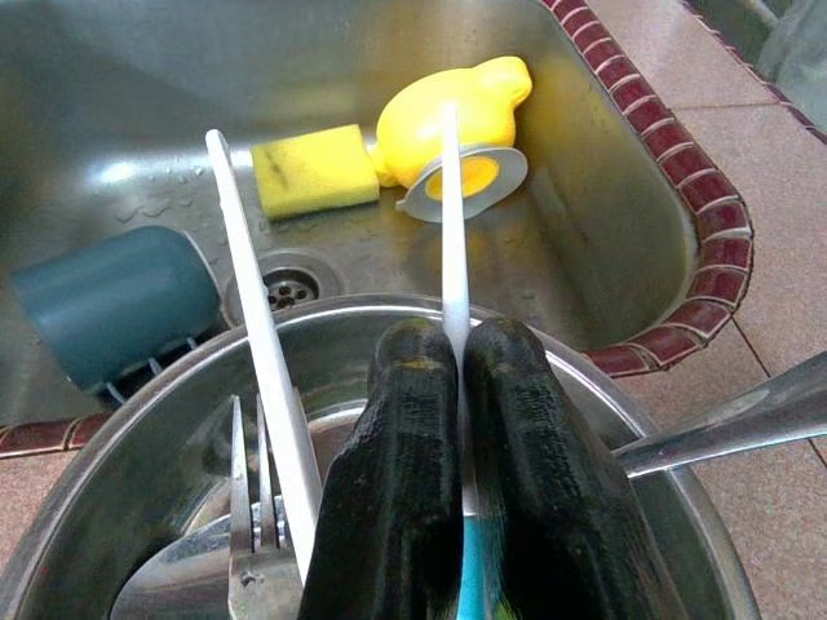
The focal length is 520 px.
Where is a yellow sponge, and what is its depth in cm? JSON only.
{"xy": [317, 171], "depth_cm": 41.4}
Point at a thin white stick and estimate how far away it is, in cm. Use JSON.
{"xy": [277, 380], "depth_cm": 12.2}
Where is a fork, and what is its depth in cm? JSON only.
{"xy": [265, 584], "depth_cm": 11.6}
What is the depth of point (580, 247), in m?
0.333
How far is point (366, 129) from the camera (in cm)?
44.2
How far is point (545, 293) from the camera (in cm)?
38.1
